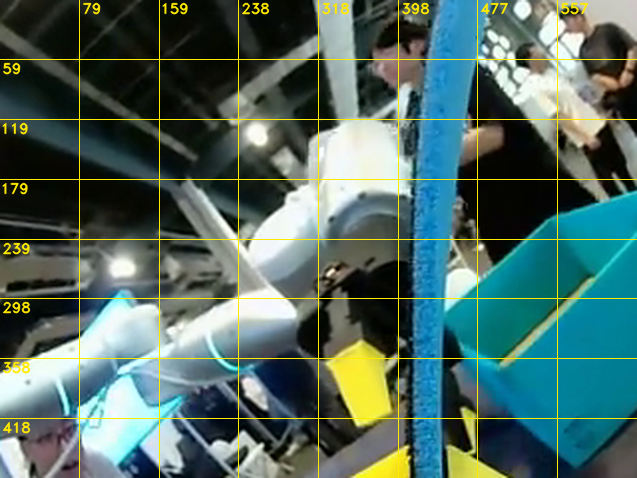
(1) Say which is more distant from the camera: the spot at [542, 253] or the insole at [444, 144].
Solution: spot at [542, 253]
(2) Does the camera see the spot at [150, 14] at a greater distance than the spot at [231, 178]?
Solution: Nope
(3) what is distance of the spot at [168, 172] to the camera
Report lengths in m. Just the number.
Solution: 6.39
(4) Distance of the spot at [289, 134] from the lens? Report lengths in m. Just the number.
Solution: 7.60
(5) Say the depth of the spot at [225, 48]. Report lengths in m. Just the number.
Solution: 5.55
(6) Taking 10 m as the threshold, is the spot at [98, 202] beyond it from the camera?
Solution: Nope
